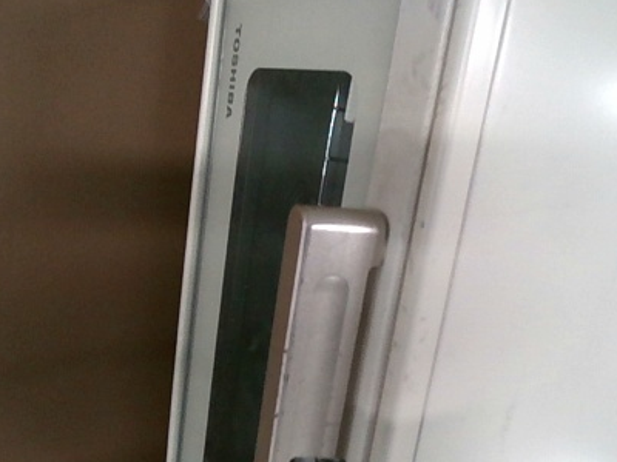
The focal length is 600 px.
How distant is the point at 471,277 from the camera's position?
171 millimetres

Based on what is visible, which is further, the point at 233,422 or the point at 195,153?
the point at 195,153

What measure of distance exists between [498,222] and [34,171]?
23.1 cm

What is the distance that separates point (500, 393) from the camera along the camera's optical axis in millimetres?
192

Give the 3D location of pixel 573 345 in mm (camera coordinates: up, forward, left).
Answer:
(-42, 208, -97)

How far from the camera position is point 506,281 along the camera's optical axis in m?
0.180

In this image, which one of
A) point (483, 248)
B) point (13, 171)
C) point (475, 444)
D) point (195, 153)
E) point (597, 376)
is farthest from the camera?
point (195, 153)

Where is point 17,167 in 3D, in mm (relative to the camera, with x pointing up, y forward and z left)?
(30, 299, 138)

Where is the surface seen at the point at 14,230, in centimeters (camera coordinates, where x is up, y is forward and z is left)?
(0.0, 30.4, 14.3)

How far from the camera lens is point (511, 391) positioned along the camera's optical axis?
0.195m

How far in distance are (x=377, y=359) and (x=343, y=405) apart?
0.062 feet

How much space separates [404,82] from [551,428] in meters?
0.141

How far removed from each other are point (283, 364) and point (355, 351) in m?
0.024

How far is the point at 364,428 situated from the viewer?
175 millimetres

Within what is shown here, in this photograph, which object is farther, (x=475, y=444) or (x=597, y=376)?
(x=597, y=376)

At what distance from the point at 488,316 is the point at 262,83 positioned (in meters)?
0.140

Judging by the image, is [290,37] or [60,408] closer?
[290,37]

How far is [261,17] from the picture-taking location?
0.864 ft

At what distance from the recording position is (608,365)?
0.738 ft

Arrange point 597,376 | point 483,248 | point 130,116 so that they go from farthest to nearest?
point 130,116
point 597,376
point 483,248

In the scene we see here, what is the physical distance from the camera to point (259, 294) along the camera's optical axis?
253 millimetres

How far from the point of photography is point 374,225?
0.171 meters

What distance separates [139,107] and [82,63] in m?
0.033
